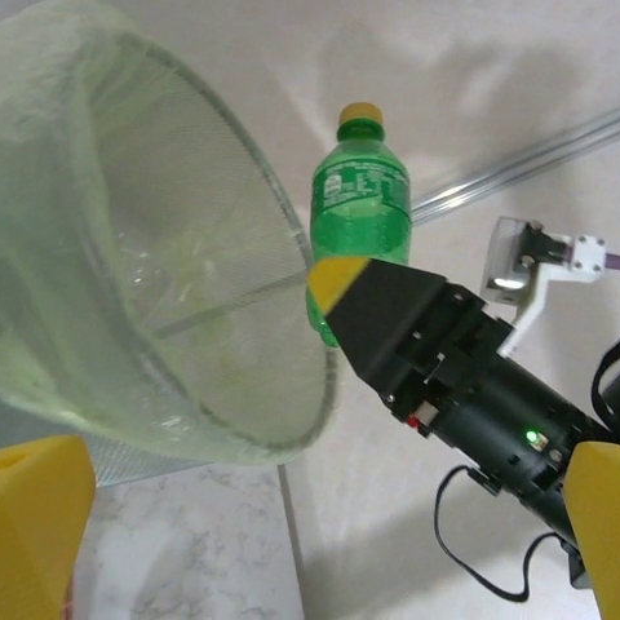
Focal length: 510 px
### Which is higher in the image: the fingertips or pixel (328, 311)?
pixel (328, 311)

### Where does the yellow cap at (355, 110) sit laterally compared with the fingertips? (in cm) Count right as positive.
+1.5

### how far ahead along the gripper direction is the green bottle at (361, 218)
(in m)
0.205

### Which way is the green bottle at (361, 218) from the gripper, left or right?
right

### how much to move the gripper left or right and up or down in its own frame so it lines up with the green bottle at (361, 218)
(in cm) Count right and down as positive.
+1.6, +2.4

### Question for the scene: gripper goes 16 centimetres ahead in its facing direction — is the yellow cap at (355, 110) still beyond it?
yep

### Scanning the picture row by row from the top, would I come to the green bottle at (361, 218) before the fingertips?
yep

